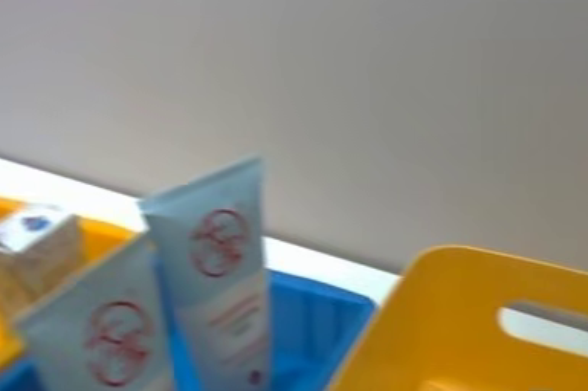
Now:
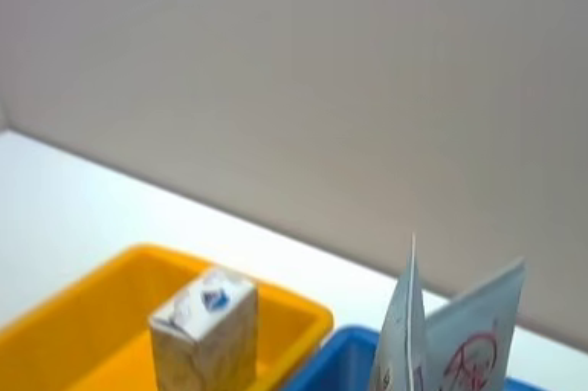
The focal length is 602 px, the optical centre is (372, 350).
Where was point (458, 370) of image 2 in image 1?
[209, 238]
